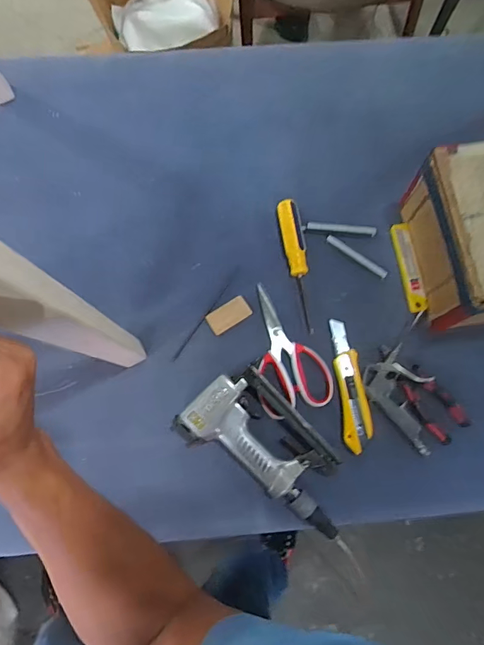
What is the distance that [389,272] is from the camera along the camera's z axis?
2.022 feet

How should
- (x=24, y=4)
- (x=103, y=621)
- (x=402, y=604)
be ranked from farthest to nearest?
(x=24, y=4) → (x=402, y=604) → (x=103, y=621)

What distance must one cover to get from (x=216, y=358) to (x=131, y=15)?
4.078 feet

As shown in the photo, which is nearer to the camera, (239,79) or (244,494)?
(244,494)

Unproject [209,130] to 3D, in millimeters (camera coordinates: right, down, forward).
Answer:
(-54, -324, 731)

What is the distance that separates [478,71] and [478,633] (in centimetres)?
142.6

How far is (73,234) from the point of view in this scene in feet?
2.050

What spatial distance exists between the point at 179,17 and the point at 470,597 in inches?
73.48

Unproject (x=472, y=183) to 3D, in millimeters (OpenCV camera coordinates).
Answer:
(291, -175, 528)

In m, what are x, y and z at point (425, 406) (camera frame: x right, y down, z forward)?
(0.252, 0.116, 0.565)

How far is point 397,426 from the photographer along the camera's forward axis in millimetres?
562

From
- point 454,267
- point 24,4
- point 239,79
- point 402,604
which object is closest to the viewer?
point 454,267

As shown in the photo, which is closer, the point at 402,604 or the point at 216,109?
the point at 216,109

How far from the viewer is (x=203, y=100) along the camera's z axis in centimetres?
73.2

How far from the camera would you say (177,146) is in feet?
2.423

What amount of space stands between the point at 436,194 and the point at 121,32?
120.8 cm

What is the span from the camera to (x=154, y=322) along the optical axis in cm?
60.5

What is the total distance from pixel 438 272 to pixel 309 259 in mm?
177

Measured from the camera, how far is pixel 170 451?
57.1 centimetres

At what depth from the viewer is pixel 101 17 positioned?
3.956 ft

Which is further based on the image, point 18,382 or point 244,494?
point 244,494

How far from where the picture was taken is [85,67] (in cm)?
73.0

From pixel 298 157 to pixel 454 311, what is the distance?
344 millimetres
